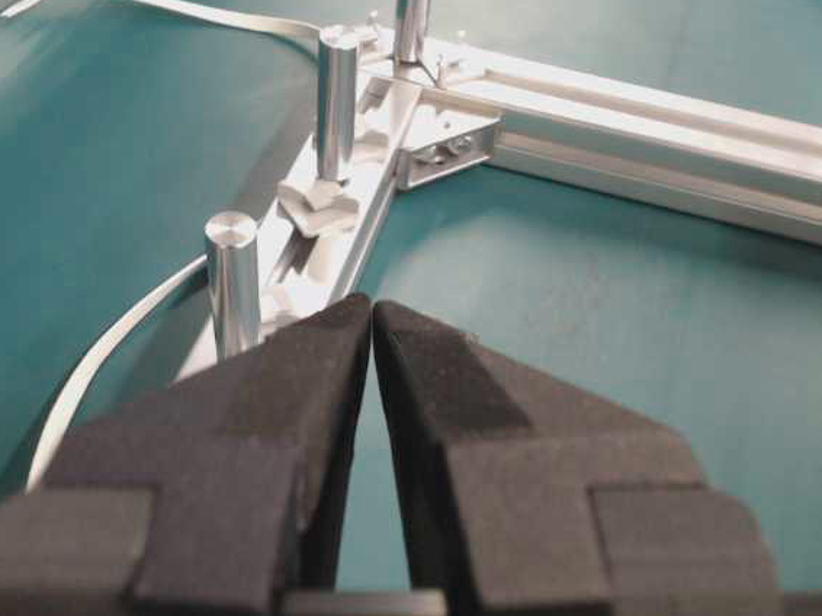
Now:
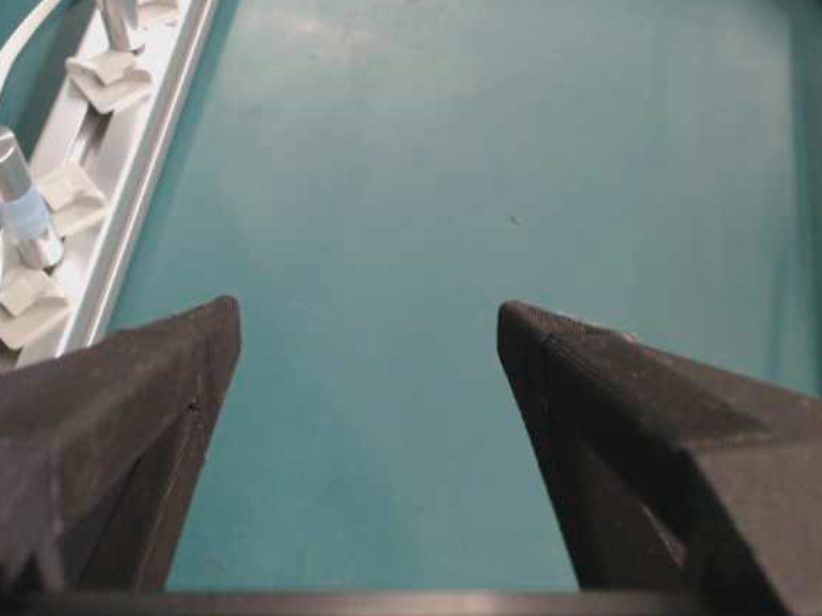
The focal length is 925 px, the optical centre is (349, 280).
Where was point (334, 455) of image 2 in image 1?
out of view
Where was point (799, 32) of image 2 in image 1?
out of view
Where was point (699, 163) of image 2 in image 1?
out of view
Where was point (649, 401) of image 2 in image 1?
on the gripper
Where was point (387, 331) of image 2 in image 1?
out of view
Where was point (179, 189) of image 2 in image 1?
hidden
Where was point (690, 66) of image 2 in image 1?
out of view
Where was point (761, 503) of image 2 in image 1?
on the gripper
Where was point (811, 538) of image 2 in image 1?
on the gripper
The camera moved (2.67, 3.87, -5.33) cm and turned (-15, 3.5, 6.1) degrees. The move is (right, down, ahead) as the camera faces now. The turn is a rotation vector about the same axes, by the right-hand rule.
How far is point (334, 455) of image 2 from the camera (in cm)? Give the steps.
Same point in image 1: out of view, so can't triangulate
Estimated depth ≈ 26.8 cm
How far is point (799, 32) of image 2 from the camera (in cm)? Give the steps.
Same point in image 1: out of view, so can't triangulate
Estimated depth ≈ 35.5 cm
